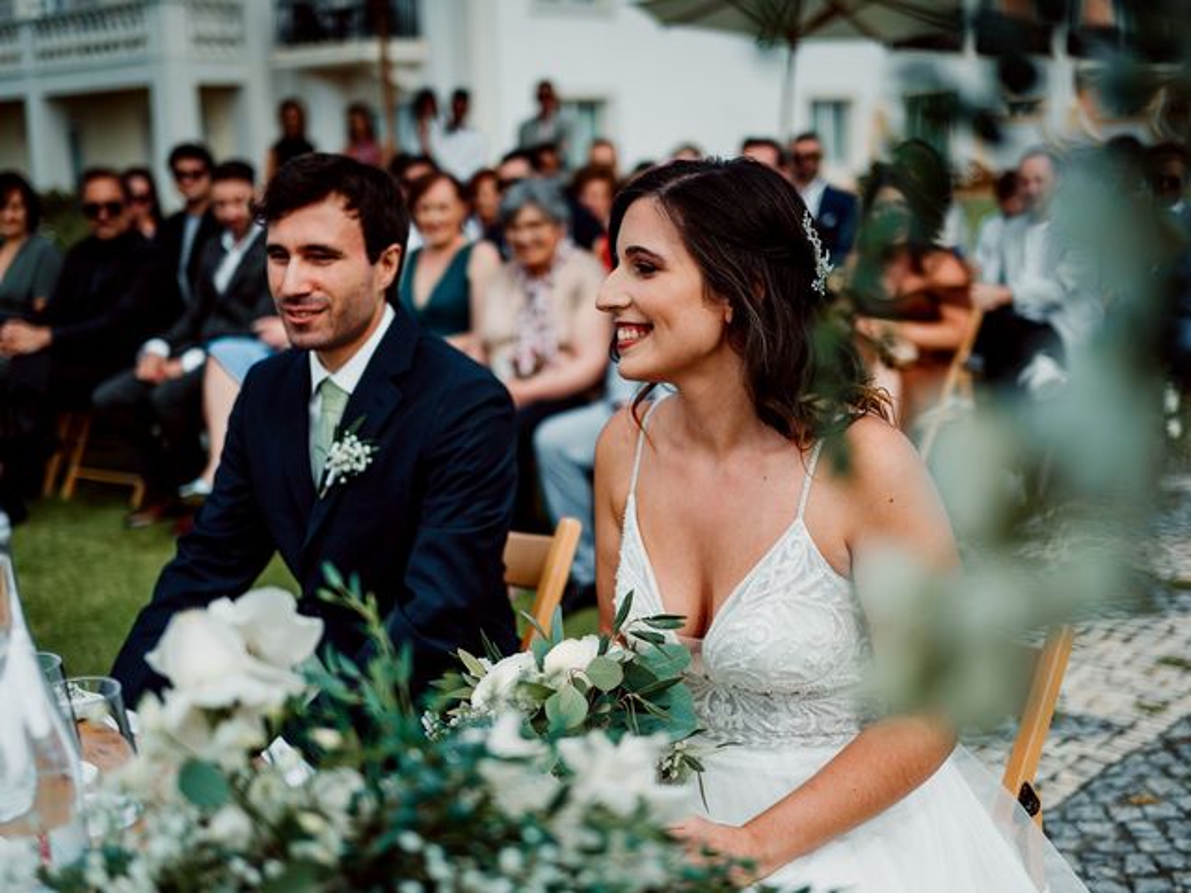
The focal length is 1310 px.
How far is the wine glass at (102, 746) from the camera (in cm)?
186.0
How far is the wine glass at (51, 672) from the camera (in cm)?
177.4
